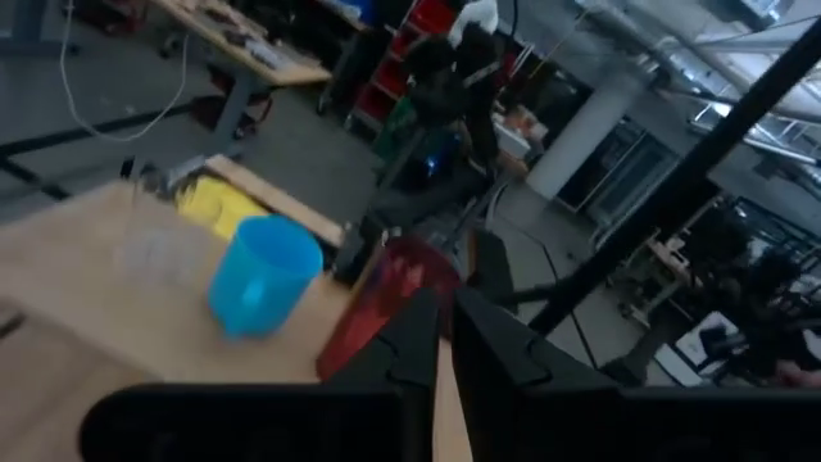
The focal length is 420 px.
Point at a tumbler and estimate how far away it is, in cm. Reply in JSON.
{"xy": [384, 302], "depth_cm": 36.7}
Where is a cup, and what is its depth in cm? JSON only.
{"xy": [153, 250], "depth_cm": 41.8}
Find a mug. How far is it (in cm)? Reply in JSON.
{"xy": [263, 272], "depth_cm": 36.2}
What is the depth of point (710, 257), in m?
4.589
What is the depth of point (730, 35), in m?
3.616
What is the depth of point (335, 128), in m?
3.880
